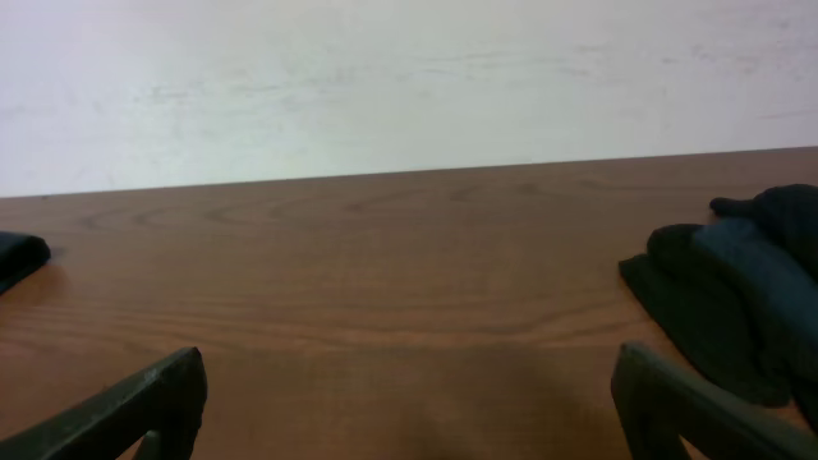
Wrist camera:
Tell me whether the jaws would still fall short of the black garment at x=782, y=210 once pushed 20 inches along their axis. Answer: no
The gripper must shift which way to line up with the black garment at x=782, y=210, left or right? Answer: right
